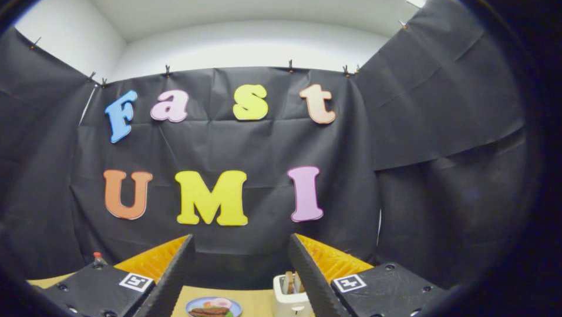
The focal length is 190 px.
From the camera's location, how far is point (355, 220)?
0.837m

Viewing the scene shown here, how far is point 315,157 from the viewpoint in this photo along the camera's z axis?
0.916 metres

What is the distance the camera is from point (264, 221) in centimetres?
82.1

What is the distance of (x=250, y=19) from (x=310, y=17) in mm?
651

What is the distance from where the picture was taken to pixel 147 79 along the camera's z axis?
0.907 m

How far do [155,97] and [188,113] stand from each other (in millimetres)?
279

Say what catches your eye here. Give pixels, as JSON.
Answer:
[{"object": "table", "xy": [256, 314]}]

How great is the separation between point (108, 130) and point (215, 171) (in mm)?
789

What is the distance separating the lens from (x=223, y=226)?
30.87 inches

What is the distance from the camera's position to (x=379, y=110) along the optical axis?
0.850m

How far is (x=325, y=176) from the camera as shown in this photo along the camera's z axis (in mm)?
895

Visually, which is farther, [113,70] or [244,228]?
[113,70]

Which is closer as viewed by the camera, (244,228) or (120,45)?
(244,228)

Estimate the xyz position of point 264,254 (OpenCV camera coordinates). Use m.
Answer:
(-0.058, 0.514, 0.777)

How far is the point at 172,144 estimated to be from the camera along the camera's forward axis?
83.6 centimetres

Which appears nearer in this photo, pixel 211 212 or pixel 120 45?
pixel 211 212

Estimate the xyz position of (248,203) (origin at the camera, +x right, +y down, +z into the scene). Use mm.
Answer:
(-145, 234, 833)

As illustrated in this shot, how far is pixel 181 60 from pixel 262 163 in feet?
4.085
